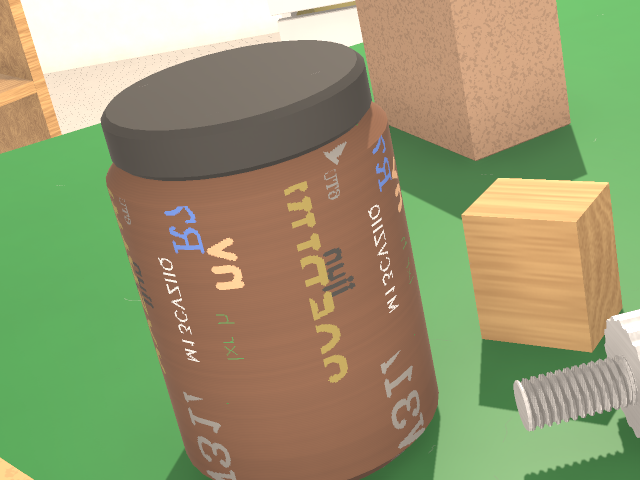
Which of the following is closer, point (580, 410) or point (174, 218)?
point (174, 218)

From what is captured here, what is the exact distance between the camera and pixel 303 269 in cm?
32.7

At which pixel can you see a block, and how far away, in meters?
(544, 262), 0.396 meters

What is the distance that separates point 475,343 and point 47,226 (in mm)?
280

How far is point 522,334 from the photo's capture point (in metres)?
0.415

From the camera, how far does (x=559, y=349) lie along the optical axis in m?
0.409

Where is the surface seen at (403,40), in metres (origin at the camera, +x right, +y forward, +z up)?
(0.042, 0.600, 0.101)

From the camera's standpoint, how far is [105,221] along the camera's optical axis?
60.6 centimetres

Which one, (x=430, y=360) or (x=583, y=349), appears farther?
(x=583, y=349)

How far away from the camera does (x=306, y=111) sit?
0.317 metres

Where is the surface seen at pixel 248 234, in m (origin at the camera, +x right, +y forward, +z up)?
(-0.019, 0.320, 0.001)

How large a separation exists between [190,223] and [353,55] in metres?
0.071

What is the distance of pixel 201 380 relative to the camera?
0.348 m

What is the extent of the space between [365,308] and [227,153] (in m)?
0.063

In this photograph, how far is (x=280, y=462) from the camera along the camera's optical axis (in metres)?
0.352

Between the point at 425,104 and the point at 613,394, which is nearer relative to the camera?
the point at 613,394

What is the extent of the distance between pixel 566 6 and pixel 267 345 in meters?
0.529

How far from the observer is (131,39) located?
12.524ft
